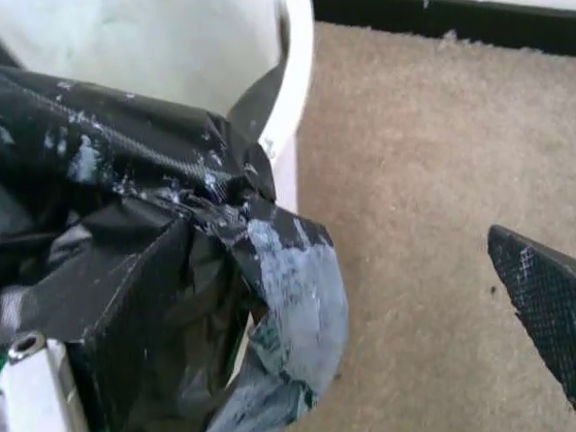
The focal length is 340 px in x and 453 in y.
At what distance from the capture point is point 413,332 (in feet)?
1.21

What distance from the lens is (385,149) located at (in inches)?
18.57

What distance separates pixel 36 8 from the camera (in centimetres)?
25.7

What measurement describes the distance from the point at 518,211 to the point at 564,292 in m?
0.40

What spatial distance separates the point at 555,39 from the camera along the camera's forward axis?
1.606ft

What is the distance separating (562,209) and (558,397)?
178 millimetres

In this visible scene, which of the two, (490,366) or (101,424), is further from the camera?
(490,366)

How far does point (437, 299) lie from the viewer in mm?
380

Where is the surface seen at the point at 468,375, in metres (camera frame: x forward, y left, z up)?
(0.344, -0.190, -0.126)

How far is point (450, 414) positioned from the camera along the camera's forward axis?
33.2 cm

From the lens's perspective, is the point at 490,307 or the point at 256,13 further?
the point at 490,307

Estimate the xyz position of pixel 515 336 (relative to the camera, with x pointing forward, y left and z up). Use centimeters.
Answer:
(35.4, -24.9, -9.9)

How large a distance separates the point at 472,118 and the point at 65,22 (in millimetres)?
490

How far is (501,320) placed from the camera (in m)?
0.36

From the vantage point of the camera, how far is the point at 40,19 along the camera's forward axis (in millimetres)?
262

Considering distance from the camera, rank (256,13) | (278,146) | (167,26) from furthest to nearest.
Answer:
(167,26), (256,13), (278,146)

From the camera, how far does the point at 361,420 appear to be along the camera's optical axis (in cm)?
33.7

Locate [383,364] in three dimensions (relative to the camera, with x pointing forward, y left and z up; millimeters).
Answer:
(358, -104, -121)

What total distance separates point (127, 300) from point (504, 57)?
1.995 feet

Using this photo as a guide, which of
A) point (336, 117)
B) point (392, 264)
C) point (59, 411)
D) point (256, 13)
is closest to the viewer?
point (59, 411)

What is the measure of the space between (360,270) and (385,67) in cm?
27.0

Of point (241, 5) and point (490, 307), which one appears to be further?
point (490, 307)

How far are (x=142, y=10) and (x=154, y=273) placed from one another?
0.25 metres
